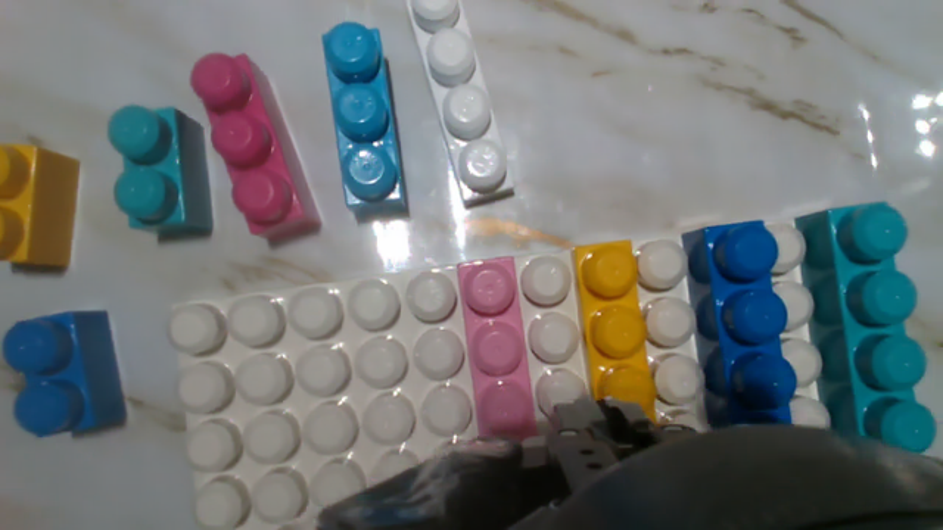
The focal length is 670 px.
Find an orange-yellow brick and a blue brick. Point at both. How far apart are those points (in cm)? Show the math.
Orange-yellow brick: at (37, 171), depth ≈ 36.3 cm
Blue brick: at (56, 345), depth ≈ 34.4 cm
Offset in the image plane ≈ 9.5 cm
Depth offset = 36.3 - 34.4 = 1.9 cm
Total distance = √(offset in the image plane² + depth offset²) = √(9.5² + 1.9²) = 9.7 cm
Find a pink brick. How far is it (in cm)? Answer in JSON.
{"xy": [251, 137], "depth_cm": 34.3}
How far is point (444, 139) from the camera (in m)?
0.401
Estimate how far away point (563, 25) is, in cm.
40.5
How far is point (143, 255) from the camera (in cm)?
39.5
